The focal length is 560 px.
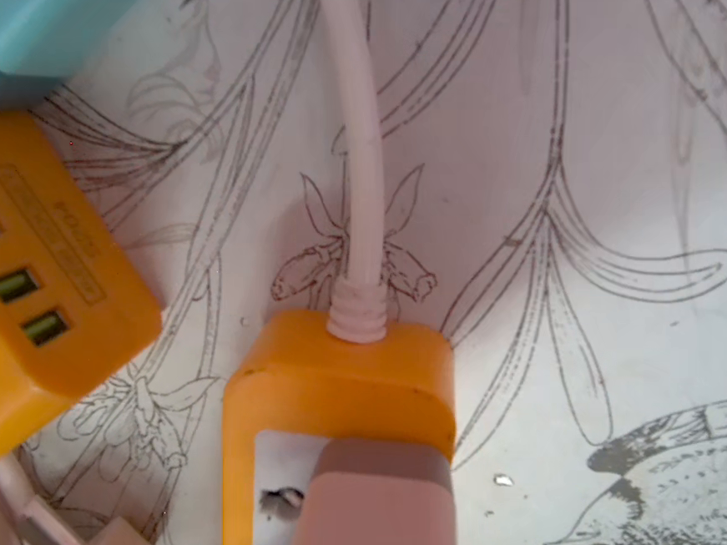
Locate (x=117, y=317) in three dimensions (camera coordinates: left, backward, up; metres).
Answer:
(0.057, -0.129, -0.010)

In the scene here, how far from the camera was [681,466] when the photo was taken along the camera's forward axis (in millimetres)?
139

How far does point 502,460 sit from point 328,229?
72 mm

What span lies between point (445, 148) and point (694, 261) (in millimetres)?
61

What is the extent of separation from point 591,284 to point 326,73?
7.5 centimetres

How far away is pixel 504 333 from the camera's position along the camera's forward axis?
5.38 inches

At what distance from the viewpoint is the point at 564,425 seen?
0.460ft

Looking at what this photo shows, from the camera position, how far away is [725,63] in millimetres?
117

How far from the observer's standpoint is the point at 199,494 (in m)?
0.161

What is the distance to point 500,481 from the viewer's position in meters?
0.146

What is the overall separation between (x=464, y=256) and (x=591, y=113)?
0.039m

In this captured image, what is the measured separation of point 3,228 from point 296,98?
66 mm

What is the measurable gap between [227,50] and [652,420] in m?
0.130

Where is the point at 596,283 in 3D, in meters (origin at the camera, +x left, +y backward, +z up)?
(-0.054, -0.131, -0.003)

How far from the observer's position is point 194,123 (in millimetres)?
135

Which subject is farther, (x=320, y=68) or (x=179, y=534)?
(x=179, y=534)

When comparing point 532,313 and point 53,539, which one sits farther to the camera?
point 53,539

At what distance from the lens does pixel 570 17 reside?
0.119m

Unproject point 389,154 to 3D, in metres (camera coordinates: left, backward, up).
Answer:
(-0.006, -0.131, 0.025)

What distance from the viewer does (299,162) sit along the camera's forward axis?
0.439ft

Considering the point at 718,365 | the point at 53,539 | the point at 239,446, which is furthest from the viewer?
the point at 53,539

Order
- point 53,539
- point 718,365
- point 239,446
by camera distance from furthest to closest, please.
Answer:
point 53,539, point 718,365, point 239,446

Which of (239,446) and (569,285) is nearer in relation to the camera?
(239,446)
